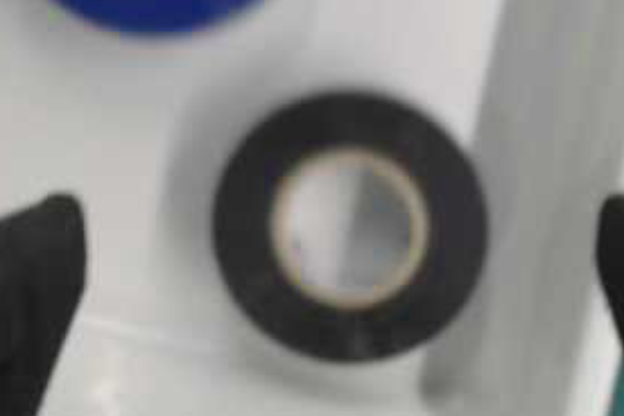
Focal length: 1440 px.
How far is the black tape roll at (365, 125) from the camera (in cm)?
34.2
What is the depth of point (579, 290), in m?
0.327
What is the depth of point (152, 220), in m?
0.363
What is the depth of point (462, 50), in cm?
35.6
